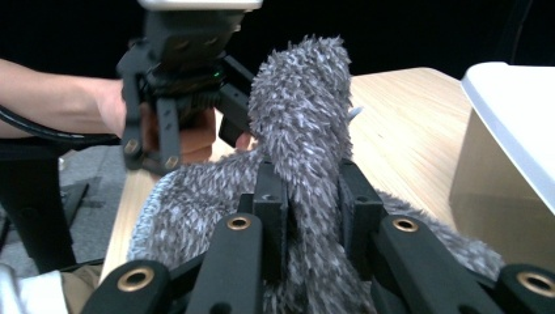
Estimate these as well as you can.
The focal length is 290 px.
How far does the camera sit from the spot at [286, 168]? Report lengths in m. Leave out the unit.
0.084
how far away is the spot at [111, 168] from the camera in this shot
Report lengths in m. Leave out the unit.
1.532
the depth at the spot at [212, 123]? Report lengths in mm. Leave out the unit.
235
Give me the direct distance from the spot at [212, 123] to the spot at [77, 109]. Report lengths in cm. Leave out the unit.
15.7
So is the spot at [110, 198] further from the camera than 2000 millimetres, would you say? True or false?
False
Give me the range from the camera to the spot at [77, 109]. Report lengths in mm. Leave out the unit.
284
